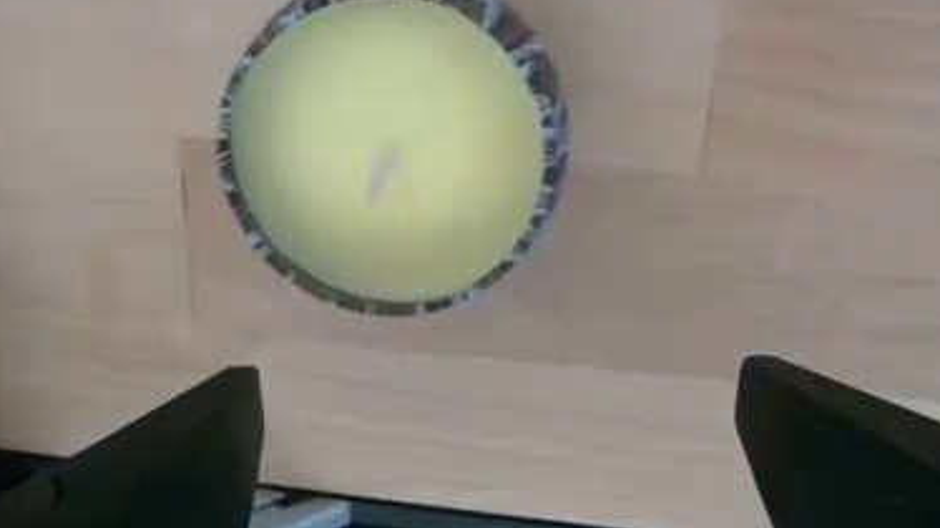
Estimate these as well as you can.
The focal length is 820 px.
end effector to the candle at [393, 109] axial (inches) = 1.6
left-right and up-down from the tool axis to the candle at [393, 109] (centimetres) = 1.5 to the left, then 3.0 up
